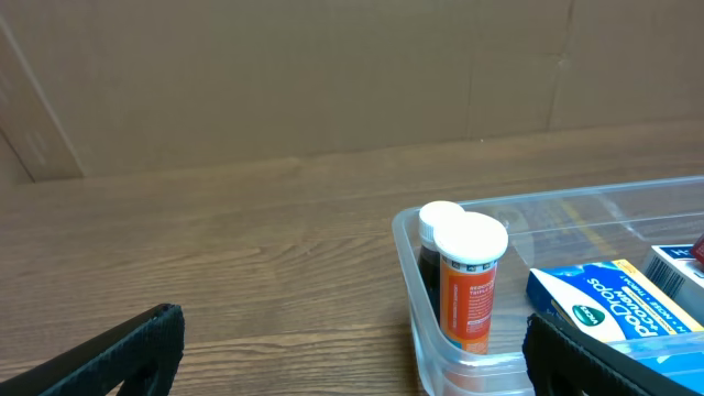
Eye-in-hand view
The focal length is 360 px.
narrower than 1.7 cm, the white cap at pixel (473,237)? nope
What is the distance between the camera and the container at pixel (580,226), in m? 0.281 m
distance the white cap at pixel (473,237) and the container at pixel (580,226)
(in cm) 16.9 cm
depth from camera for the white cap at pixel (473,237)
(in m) 0.166 m
